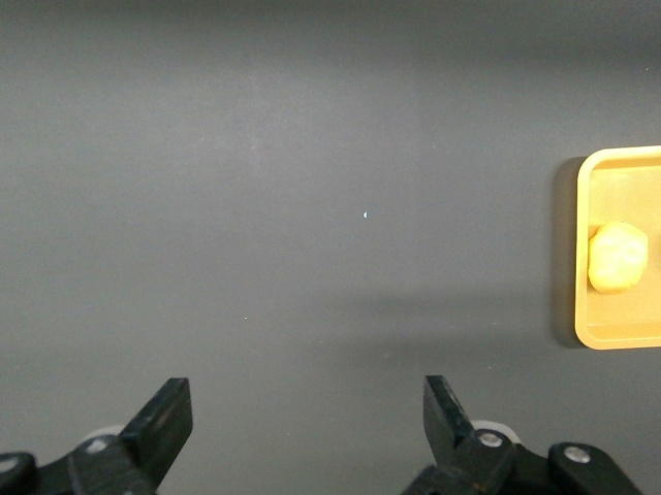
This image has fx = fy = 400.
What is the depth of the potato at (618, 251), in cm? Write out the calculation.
Real size ≈ 8.9 cm
Edge pixels: (618, 222), (618, 292)
Size in pixels = 292 − 222 = 70 px
Depth = focal length × real size / size in pixels = 400 × 8.9 / 70 = 50.9 cm
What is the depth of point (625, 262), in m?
0.495
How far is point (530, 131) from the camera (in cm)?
52.3
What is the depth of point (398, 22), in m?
0.508
